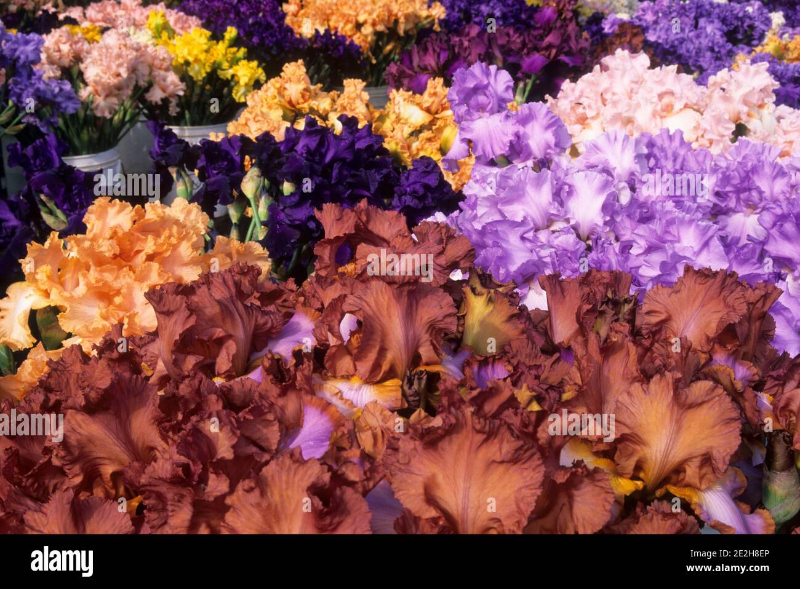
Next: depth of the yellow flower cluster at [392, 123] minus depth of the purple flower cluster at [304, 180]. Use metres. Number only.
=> 0.31
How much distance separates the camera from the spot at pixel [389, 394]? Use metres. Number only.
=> 1.11
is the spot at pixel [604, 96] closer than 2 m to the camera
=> yes
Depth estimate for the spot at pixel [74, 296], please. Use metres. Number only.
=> 1.36
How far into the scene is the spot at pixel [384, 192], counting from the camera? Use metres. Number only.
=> 1.63
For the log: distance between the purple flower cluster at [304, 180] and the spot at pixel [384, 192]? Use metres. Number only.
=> 0.14
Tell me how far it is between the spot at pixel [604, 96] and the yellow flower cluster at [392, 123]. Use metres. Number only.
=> 0.37
